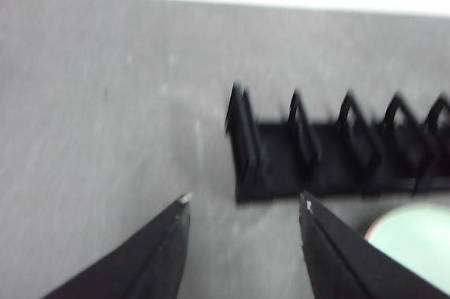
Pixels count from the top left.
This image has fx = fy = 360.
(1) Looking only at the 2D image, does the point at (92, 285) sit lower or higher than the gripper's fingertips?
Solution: lower
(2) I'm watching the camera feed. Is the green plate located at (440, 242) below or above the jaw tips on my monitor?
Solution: below
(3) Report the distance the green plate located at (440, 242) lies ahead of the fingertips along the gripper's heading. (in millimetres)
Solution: 228 millimetres
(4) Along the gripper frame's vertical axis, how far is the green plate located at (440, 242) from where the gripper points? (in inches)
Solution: down: 8.0 inches
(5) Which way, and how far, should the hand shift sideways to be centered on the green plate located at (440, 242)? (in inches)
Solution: right: 8.6 inches
